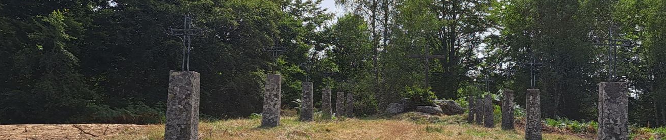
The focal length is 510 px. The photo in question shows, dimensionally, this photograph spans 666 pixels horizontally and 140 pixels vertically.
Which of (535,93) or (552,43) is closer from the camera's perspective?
(535,93)

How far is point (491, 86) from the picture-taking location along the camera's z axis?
123 feet

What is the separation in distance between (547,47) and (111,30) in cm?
2294

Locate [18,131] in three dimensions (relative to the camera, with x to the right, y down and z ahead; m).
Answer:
(-5.32, 1.04, 9.45)

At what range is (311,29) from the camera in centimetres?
4073

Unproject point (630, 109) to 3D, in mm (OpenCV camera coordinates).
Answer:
(18783, 2498, 30686)

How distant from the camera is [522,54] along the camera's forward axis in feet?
109

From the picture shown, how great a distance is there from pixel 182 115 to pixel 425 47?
78.2 feet

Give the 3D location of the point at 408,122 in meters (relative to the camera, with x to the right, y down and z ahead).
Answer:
(3.10, 2.14, 20.71)

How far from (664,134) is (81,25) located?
20.5 metres

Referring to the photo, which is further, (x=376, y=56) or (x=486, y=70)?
(x=486, y=70)

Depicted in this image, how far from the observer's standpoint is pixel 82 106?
19263mm

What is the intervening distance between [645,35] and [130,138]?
95.1 ft

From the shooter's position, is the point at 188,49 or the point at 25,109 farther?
the point at 25,109

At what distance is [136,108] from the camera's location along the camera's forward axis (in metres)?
20.7

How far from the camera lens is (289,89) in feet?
114

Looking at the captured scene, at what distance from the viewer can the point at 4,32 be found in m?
17.8

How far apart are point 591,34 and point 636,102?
5304 millimetres

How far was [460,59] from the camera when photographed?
4004cm

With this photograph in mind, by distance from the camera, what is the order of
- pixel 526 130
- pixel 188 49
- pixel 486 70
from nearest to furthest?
pixel 188 49, pixel 526 130, pixel 486 70

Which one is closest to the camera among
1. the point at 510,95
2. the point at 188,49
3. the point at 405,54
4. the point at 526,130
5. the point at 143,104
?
the point at 188,49

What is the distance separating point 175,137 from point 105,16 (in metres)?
15.1

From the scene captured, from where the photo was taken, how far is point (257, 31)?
23178mm
